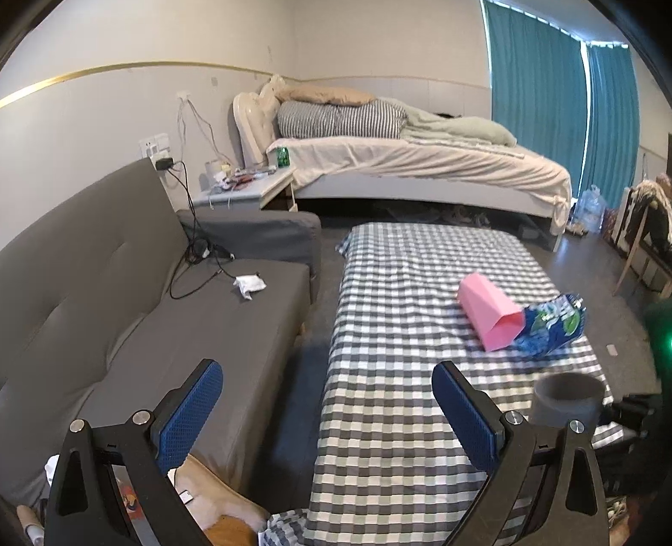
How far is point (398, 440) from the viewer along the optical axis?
8.11 inches

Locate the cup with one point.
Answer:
(569, 400)

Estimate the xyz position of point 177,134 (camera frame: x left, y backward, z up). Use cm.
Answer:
(71.0, -91.5, 64.9)

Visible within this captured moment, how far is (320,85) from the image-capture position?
7.684 ft

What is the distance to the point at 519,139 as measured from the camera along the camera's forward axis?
7.479 ft

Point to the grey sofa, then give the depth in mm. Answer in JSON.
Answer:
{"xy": [166, 316], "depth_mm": 658}

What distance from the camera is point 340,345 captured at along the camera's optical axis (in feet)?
1.016

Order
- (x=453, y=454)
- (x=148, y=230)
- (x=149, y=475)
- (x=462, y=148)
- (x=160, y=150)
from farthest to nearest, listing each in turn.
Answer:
(x=462, y=148)
(x=160, y=150)
(x=148, y=230)
(x=453, y=454)
(x=149, y=475)

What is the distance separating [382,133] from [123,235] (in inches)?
56.87

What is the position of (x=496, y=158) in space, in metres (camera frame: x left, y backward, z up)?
(-0.940, -1.219, 0.681)

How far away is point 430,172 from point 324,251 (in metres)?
0.756

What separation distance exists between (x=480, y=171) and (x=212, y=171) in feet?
4.702

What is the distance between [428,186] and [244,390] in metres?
1.365

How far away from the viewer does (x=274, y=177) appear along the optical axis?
3.975 ft

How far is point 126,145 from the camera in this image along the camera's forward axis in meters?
0.652

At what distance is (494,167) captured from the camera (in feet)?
4.081

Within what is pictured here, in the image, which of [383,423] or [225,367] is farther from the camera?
[225,367]

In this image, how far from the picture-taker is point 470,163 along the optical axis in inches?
50.02

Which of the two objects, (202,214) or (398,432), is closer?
(398,432)
